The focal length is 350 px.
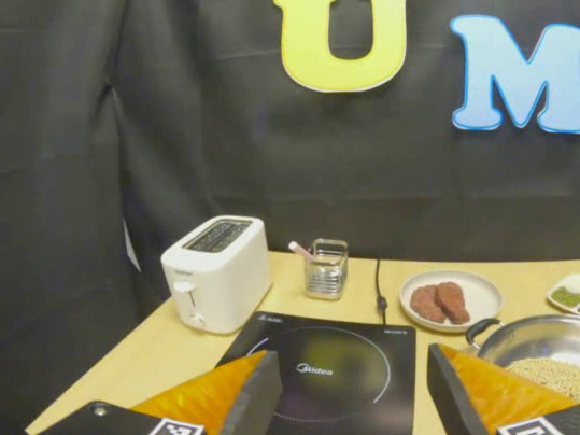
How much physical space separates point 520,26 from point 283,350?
936 mm

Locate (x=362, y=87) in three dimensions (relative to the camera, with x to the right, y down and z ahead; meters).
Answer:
(0.160, -0.343, 0.735)

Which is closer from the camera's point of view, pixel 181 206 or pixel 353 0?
pixel 353 0

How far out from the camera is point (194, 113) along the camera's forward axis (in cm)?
88.8

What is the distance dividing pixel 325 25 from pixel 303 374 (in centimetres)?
82.3

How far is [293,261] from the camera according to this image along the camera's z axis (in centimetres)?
92.9

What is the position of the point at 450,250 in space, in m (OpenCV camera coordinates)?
(0.416, 0.106, 0.829)

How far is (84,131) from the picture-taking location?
854 mm

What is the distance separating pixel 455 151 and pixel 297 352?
609mm

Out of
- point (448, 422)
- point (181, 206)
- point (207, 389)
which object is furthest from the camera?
point (181, 206)

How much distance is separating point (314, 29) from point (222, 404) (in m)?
0.845

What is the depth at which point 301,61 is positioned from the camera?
752 millimetres

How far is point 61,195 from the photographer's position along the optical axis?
0.816 metres

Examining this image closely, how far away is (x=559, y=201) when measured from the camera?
2.237ft

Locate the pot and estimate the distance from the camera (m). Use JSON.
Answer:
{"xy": [566, 351], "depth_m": 0.387}

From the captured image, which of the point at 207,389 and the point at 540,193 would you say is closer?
the point at 207,389

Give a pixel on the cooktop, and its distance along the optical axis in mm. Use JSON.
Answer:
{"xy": [335, 400], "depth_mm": 416}

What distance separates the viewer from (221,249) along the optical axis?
25.05 inches

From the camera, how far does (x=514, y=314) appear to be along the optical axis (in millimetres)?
570
